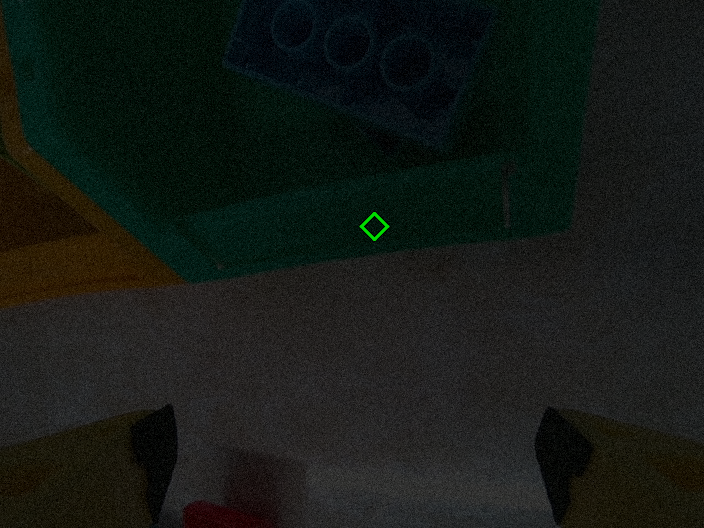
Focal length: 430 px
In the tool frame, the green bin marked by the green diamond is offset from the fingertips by one centimetre right, three centimetres up and four centimetres forward.
